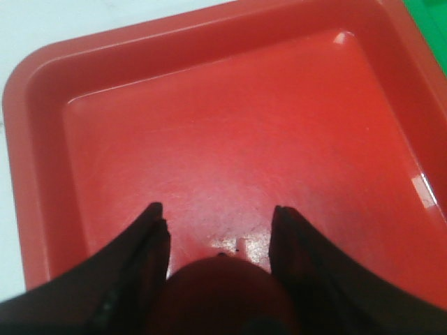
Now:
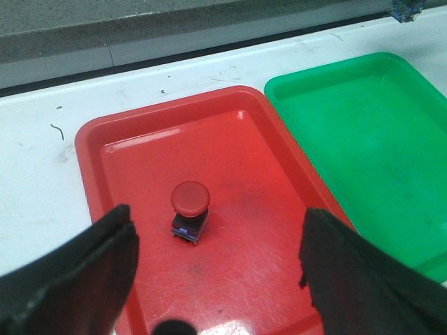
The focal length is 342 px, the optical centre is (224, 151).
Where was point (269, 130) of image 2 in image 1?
[402, 82]
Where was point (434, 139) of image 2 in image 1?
out of view
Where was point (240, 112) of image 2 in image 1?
[341, 34]
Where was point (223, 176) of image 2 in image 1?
[298, 179]
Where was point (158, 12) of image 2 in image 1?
out of view
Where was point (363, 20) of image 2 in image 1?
out of view
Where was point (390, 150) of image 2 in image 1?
out of view
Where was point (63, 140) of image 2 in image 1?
out of view
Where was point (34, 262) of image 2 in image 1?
on the gripper
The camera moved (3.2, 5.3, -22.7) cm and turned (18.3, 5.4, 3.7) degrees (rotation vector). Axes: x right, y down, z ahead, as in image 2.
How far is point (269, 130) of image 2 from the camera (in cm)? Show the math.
In image 1: (402, 82)
Lens distortion: small
With the camera's turn undone = (402, 82) rotated by (-18.3, -5.4, -3.7) degrees = (359, 183)
Shift in x = 359 − 269 = 90 px
Pixels from centre = 359 − 224 = 135 px
Depth = (focal length × move right − pixels from centre × move ahead) / shift = (342 × 3.2 − 135 × (-22.7)) / 90 = (1094.4 − (-3064.5)) / 90 = 4158.9 / 90 = 46.2 cm
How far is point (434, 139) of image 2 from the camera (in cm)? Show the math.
In image 1: out of view, so can't triangulate
Depth ≈ 49.6 cm
